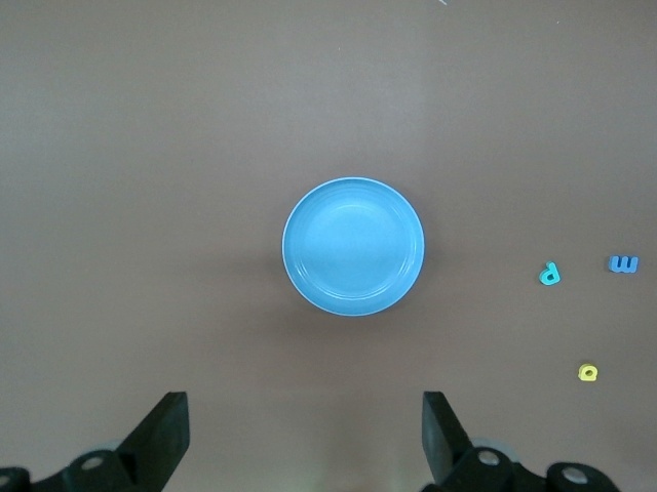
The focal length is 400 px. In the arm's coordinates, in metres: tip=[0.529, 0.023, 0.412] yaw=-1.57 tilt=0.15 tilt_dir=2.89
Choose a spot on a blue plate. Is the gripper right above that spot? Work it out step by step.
Blue plate: at (352, 235)
Going straight down, the gripper lands at: (334, 227)
Offset right in the picture ≈ 0.024 m
Offset up in the picture ≈ -0.011 m
Picture right, in the arm's axes = (cos(yaw), sin(yaw)) = (cos(-1.57), sin(-1.57)) = (0.001, -1.000)
Picture up, in the arm's axes = (-sin(yaw), cos(yaw)) = (1.000, 0.001)
Move = offset right × picture right + offset up × picture up = 0.024 × (0.001, -1.000) + (-0.011) × (1.000, 0.001) = (-0.011, -0.024) m
Target = tip + move = (0.529, 0.023) + (-0.011, -0.024) = (0.518, -0.001) m
Distance to move = √((-0.011)² + (-0.024)²) = 0.026 m
Lined up (within 0.02 m)? 0.026 ≥ 0.02, so no
